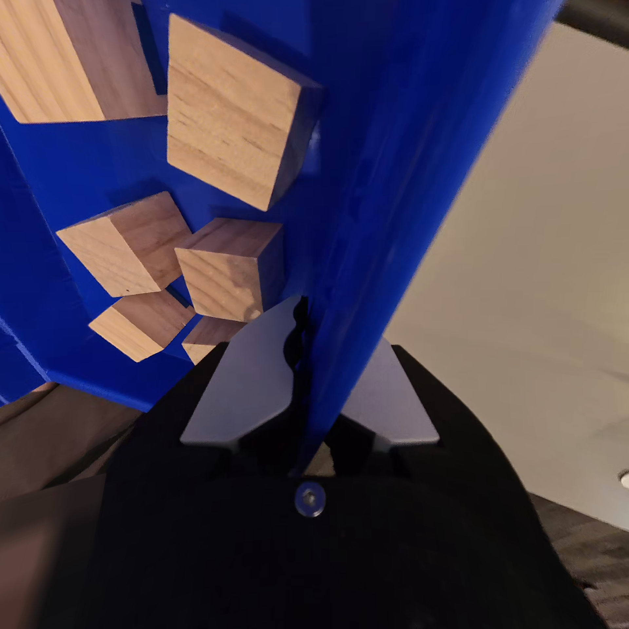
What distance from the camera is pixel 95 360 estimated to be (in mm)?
222

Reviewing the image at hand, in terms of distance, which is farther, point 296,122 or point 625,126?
point 625,126

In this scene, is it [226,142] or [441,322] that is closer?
[226,142]

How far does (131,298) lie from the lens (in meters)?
0.162

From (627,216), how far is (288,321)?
0.352m

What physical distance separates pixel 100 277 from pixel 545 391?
52.1cm

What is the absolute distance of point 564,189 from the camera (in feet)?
0.815

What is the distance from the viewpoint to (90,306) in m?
0.213

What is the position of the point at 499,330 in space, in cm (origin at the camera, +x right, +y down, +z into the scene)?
(24.0, 2.1, 34.2)

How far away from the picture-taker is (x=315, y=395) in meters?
0.070

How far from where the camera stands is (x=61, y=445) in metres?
0.407

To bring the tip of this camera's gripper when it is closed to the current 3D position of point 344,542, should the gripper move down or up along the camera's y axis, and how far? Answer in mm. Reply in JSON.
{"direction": "down", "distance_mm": 45}

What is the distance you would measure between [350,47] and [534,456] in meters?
0.631

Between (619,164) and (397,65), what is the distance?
0.997ft

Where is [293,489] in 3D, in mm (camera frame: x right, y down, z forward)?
(-4, 34, 52)

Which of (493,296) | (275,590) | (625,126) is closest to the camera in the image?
(275,590)

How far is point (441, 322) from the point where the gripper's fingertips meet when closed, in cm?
26.9

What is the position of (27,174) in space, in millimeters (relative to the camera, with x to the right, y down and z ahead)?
(-165, -81, 151)

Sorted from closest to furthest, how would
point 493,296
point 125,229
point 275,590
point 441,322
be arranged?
point 275,590 < point 125,229 < point 493,296 < point 441,322

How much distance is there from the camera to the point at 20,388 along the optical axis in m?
0.190

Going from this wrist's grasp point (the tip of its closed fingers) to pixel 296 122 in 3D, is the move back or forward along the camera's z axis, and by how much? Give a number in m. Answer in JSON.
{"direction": "back", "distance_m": 0.063}

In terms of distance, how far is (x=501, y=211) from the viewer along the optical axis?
0.268m

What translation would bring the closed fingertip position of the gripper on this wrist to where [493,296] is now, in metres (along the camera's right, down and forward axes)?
(0.217, -0.016, 0.173)

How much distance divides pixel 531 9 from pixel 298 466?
0.335ft

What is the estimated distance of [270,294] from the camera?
0.137 metres

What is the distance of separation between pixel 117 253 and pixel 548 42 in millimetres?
335

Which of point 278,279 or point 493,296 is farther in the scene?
point 493,296
